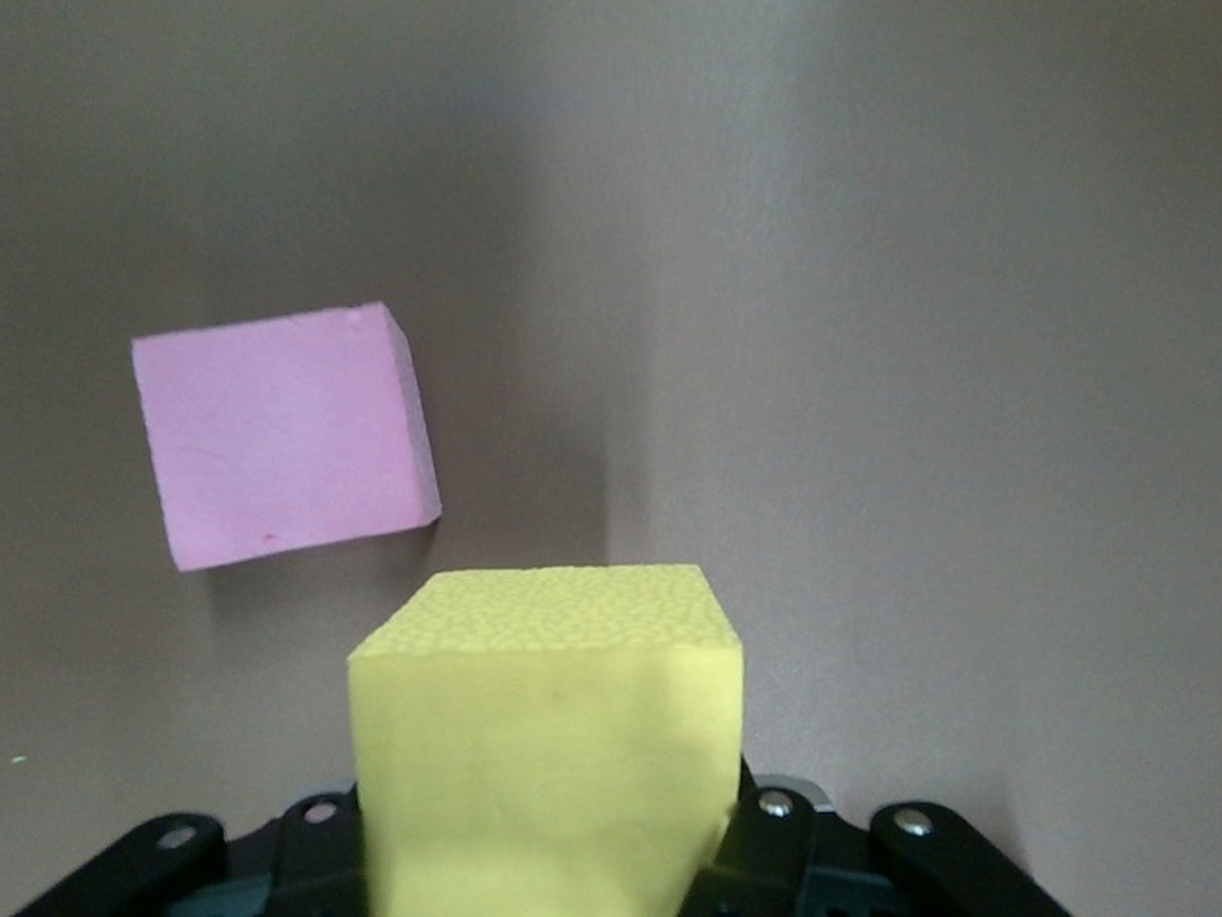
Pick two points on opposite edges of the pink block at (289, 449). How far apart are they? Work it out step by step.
True span ≈ 5.9 cm
Edge pixels: (265, 322), (308, 547)
Span in pixels = sqrt((308 - 265)^2 + (547 - 322)^2) = 229 px
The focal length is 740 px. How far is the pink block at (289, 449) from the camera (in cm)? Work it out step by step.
Depth = focal length * true span / span in pixels = 740 * 5.9 / 229 = 19.1 cm
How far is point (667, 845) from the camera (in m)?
0.112
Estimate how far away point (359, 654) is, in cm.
10.9
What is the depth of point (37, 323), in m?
0.245
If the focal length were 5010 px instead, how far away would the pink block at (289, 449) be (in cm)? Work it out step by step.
Depth = focal length * true span / span in pixels = 5010 * 5.9 / 229 = 129.1 cm
